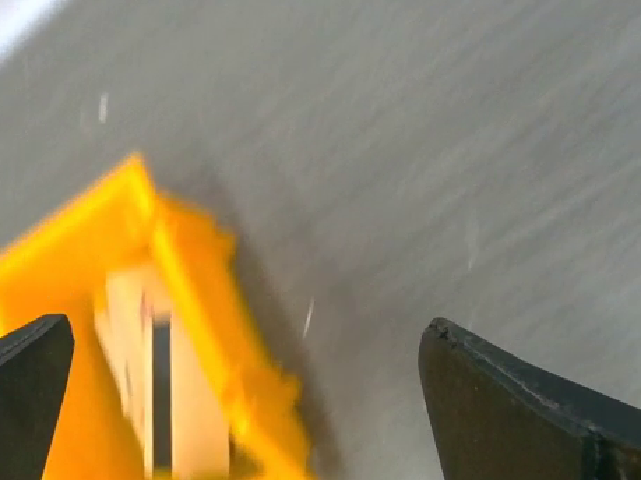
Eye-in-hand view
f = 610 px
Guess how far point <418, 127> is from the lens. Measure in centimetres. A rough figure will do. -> Maybe 32 cm.
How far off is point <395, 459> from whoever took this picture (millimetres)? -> I'd estimate 291 mm.
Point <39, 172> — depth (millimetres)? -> About 412 mm from the camera.
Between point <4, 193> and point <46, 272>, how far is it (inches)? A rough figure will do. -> The distance is about 6 in.
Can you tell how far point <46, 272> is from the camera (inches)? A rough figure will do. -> I'd estimate 12 in.
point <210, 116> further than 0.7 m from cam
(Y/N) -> N
